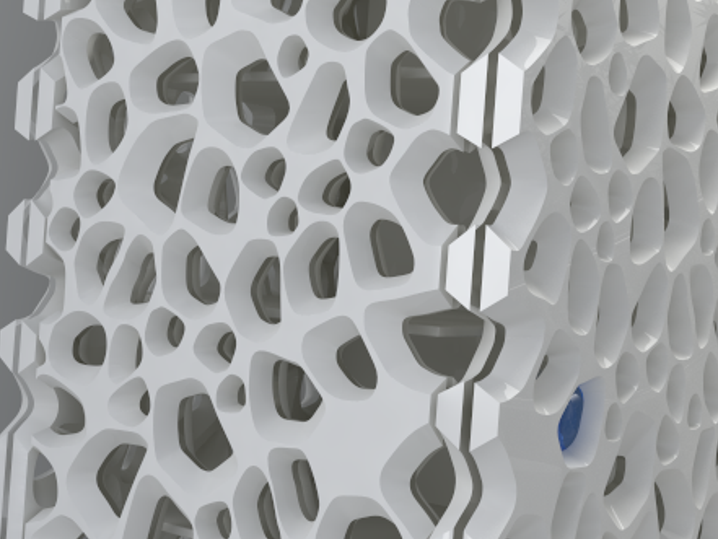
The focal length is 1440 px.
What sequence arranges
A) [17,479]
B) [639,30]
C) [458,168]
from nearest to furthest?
[639,30] < [17,479] < [458,168]

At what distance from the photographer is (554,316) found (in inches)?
103

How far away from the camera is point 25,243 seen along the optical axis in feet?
10.6

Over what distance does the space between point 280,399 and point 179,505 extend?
299mm

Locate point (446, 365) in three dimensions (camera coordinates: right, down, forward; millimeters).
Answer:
(213, 236, 3613)

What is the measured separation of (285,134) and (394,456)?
2.10ft

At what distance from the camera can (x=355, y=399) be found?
2637mm

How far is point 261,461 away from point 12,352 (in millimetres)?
731

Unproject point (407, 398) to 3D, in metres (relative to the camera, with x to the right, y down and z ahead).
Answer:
(0.08, 0.23, 2.57)

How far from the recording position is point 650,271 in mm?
2937

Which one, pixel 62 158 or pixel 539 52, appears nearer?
pixel 539 52

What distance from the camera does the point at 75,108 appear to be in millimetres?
3062

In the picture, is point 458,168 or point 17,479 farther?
point 458,168

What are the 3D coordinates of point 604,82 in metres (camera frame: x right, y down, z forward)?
(0.45, -0.34, 2.71)

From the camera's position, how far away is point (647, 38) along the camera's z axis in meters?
2.87

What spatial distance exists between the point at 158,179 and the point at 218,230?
0.29 metres

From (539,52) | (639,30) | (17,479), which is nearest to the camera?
(539,52)

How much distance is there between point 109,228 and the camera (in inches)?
119

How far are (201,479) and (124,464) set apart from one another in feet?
2.36

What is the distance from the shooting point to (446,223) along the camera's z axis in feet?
8.50

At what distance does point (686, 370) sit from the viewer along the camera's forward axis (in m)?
3.12

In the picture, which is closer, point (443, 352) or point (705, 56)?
point (705, 56)

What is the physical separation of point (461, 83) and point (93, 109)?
0.91m
